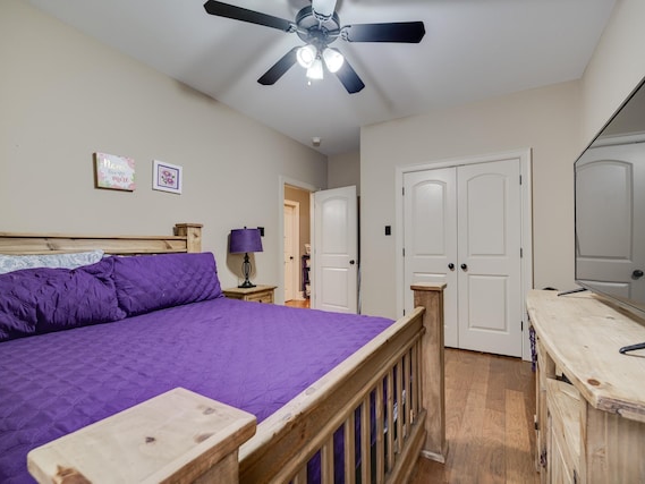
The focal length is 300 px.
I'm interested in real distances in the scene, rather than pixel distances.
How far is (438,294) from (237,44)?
7.17 feet

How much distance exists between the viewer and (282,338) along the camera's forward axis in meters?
1.29

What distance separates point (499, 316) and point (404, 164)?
187 centimetres

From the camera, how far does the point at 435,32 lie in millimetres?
2009

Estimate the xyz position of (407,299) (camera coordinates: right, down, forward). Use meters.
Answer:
(0.97, 0.66, 3.37)

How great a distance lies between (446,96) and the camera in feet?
9.42

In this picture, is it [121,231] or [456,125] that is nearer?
[121,231]

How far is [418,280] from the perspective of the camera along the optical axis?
3308mm

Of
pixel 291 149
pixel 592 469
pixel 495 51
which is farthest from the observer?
pixel 291 149

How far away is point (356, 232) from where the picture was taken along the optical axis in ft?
13.3

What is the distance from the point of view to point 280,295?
3.75 metres

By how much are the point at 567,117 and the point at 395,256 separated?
80.3 inches

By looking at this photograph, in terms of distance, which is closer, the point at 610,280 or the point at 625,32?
the point at 610,280

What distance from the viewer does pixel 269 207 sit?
3.68 meters

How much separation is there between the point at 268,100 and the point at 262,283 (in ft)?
6.43

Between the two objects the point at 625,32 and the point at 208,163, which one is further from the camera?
the point at 208,163

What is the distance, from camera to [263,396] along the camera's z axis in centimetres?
82

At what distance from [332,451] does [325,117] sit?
130 inches

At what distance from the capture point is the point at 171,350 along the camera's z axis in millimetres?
1183

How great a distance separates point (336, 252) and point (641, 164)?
351 cm

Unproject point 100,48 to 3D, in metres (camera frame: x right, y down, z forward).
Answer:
(-1.55, -1.36, 2.21)

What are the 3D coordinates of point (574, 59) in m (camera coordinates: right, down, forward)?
(1.96, -1.42, 2.24)

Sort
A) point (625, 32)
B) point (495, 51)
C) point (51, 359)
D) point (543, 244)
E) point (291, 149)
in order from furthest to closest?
point (291, 149) > point (543, 244) > point (495, 51) > point (625, 32) > point (51, 359)
